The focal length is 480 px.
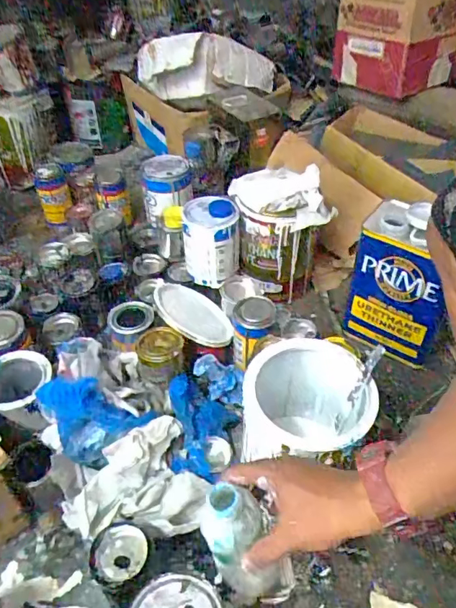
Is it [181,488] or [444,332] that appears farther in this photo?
[444,332]

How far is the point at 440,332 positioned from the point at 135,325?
0.490 meters

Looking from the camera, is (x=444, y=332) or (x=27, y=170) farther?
(x=27, y=170)

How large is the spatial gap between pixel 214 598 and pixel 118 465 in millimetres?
258

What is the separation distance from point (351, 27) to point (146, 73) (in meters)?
0.487

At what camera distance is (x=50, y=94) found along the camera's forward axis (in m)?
1.232

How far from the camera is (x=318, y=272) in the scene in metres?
0.991

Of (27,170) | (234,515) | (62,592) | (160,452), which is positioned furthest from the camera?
(27,170)

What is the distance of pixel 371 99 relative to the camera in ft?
3.830

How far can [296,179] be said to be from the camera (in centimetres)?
85.3

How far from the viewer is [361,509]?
1.311 feet

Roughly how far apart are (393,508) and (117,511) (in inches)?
15.30

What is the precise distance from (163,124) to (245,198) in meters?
0.490

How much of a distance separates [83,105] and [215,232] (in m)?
0.701

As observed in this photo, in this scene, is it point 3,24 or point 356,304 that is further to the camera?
point 3,24

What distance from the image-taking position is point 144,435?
0.701 m

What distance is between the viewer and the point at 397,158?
3.634 feet

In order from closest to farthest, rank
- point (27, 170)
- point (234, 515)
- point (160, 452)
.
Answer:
point (234, 515) < point (160, 452) < point (27, 170)

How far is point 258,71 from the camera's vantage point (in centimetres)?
112.9

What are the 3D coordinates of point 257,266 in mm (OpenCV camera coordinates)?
(57, -71, 923)

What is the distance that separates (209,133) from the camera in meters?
1.035

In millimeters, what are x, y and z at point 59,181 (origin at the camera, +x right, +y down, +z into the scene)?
(-377, -275, 1084)

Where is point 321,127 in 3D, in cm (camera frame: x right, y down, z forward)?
(23.7, -44.6, 121.6)
